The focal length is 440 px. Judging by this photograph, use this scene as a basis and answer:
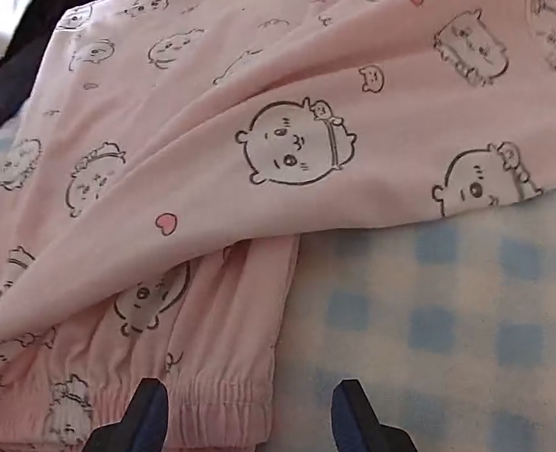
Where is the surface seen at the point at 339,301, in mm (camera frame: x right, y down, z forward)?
(21, 25, 147)

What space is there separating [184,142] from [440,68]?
111 millimetres

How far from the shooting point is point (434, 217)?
14.7 centimetres

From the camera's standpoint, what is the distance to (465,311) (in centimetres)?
13.0

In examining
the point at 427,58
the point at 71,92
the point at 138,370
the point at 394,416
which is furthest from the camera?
the point at 71,92

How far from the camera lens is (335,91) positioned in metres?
0.167

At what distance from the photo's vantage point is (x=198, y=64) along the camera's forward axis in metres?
0.240

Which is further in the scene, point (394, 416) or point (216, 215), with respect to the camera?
point (216, 215)

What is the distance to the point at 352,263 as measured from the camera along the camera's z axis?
0.498ft

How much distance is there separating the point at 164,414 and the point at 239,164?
9.0 cm

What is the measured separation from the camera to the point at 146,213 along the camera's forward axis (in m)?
0.150

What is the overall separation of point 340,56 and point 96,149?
0.140 m

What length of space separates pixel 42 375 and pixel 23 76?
11.17 inches

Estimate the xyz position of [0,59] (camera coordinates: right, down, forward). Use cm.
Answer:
(-26.2, -17.1, 33.9)

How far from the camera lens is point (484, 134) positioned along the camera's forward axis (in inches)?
5.98

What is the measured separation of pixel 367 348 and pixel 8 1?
17.42 inches

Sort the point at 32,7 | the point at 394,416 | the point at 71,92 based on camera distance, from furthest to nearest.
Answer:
the point at 32,7 > the point at 71,92 > the point at 394,416

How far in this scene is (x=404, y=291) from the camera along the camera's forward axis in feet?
0.461

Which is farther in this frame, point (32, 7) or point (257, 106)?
point (32, 7)

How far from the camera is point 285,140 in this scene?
0.521 feet

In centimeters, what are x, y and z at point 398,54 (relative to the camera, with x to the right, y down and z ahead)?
(5.2, -7.5, 17.4)

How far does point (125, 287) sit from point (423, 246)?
0.347 feet
